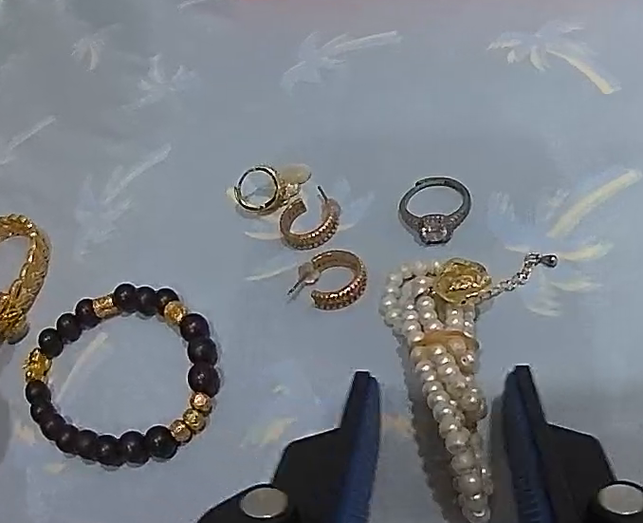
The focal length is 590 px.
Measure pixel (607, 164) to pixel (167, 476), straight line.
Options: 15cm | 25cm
15cm

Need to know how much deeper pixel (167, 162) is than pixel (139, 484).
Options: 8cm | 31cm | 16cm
8cm

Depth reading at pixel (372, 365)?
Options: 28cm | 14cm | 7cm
14cm

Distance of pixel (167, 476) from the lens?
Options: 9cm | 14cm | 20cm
14cm

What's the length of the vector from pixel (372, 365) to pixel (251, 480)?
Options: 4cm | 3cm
4cm

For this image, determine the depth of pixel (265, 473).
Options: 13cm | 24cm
13cm

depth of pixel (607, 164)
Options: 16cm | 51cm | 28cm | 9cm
16cm

